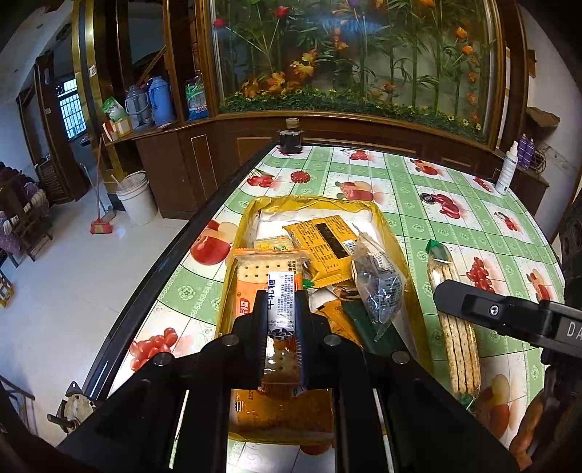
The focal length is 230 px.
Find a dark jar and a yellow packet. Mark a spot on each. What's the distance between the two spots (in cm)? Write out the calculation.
Dark jar: pixel (289, 139), depth ≈ 54.1 cm
Yellow packet: pixel (324, 243), depth ≈ 24.2 cm
Gap across the image ≈ 26.2 cm
Depth gap = 54.1 - 24.2 = 29.9 cm
Total distance = sqrt(gap across the image^2 + depth gap^2) = sqrt(26.2^2 + 29.9^2) = 39.8 cm
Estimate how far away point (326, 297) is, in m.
0.240
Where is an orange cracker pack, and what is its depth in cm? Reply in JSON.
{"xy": [250, 287], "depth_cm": 18.3}
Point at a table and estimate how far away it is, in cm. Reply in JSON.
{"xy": [454, 181], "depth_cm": 44.2}
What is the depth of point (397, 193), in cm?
39.9
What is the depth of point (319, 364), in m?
0.069
